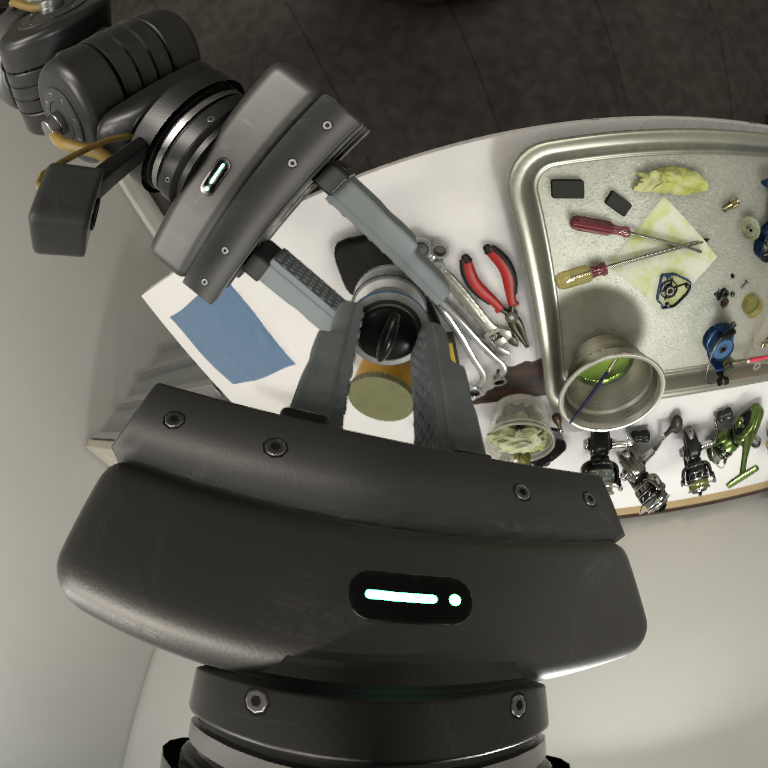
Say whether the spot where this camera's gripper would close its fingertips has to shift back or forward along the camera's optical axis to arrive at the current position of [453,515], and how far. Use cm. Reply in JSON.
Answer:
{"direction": "back", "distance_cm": 9.3}

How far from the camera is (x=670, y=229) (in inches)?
8.75

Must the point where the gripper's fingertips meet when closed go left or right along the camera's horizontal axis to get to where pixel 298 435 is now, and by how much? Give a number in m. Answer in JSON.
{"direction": "left", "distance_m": 0.018}

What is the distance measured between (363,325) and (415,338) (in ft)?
0.077

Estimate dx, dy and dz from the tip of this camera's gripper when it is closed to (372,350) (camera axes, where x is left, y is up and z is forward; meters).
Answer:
(0.007, -0.008, 0.002)

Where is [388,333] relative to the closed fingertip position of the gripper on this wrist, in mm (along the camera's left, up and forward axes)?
(0, -3, -11)

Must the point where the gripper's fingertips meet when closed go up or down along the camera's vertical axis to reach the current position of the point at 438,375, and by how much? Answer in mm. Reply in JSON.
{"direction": "down", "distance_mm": 21}

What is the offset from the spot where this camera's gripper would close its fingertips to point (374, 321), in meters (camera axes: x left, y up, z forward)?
(0.006, 0.003, -0.007)

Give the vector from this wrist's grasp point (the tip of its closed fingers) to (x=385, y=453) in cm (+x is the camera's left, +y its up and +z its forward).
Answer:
(0.2, -3.7, -8.6)

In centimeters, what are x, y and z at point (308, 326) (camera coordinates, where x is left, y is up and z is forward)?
(9.8, 7.5, 43.6)

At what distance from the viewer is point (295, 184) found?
4.70 inches

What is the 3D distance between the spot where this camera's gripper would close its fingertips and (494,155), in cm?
21.1

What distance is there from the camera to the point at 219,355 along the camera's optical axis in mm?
526

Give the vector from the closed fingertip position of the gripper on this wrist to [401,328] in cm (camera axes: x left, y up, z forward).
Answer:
(-0.6, 0.0, -0.6)

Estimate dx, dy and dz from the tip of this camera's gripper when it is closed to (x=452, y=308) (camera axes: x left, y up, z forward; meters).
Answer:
(-0.071, 0.057, 0.202)

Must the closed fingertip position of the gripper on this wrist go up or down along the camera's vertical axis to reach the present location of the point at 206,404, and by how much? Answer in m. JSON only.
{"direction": "down", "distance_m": 0.027}

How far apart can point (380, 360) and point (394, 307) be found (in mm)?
24

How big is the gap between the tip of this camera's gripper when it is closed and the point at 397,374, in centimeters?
23.6

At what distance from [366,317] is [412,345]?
0.024m

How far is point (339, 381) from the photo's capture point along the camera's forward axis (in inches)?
3.91
